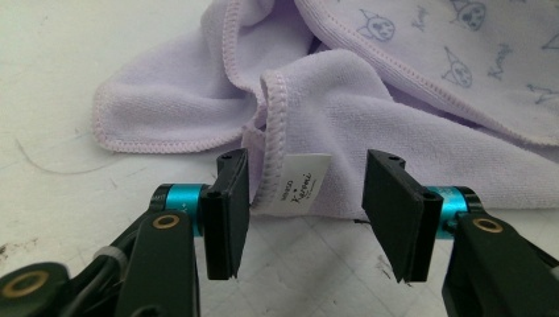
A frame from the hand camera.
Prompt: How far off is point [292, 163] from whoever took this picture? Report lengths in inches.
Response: Looks like 4in.

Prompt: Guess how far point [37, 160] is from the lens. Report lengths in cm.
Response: Estimated at 13cm.

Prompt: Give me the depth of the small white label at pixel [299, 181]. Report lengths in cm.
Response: It's about 10cm away.

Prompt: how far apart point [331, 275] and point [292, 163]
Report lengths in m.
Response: Estimated: 0.05m.

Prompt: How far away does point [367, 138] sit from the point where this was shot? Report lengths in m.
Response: It's roughly 0.12m from the lens.

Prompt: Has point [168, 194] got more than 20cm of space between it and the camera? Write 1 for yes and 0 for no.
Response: 0

